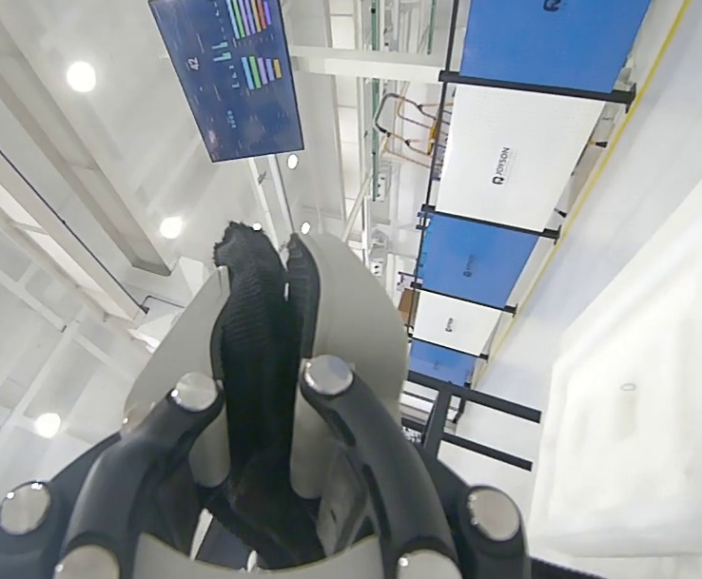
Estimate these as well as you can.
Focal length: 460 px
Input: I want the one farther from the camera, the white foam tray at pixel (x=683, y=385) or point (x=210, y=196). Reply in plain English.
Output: Point (x=210, y=196) is further away.
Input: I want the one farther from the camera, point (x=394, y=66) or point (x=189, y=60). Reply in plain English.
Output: Point (x=394, y=66) is further away.
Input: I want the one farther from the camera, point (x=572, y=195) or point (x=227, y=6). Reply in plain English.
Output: Point (x=572, y=195) is further away.
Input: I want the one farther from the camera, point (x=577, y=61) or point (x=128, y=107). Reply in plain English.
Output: Point (x=128, y=107) is further away.
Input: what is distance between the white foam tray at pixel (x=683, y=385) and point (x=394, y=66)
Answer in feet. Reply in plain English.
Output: Just about 13.1 ft.
